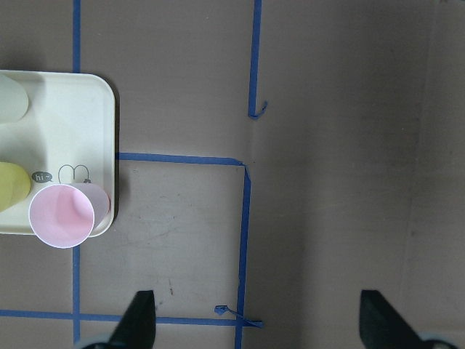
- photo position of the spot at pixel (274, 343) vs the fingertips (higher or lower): lower
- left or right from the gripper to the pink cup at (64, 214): left
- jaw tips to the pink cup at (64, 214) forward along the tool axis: 0.285 m
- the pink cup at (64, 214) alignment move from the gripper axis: 0.241 m to the left / 0.027 m down
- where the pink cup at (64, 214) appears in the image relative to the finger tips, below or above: above
